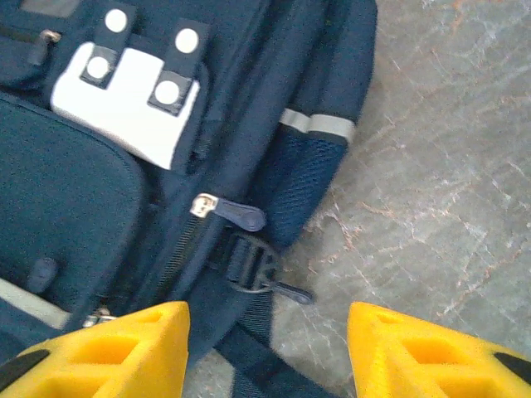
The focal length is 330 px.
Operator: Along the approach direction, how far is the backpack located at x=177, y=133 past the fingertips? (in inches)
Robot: 4.8
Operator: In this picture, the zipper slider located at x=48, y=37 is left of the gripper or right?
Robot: left
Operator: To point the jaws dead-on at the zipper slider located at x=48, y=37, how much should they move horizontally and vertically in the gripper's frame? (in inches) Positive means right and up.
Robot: -6.5, 2.9
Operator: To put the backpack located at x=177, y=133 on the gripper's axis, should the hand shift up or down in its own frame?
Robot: up
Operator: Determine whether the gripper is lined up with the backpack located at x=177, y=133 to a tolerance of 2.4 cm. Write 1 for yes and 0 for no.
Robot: 0
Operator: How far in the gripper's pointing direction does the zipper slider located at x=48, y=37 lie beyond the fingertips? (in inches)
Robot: 7.9
